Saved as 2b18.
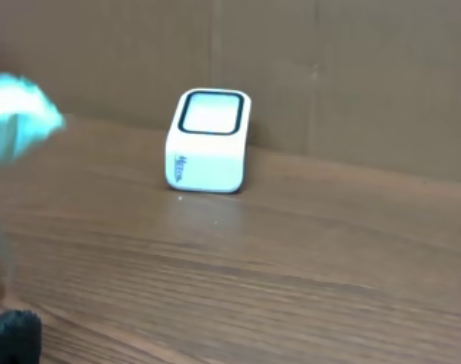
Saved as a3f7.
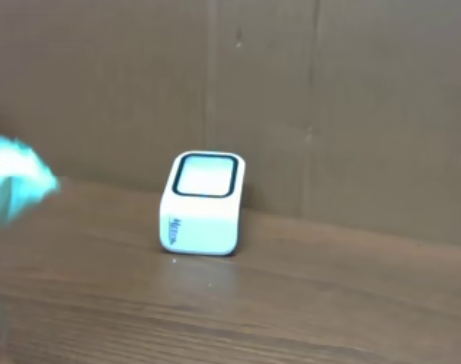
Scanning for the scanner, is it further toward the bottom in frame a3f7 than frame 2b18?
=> yes
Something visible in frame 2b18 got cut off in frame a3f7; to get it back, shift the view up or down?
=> down
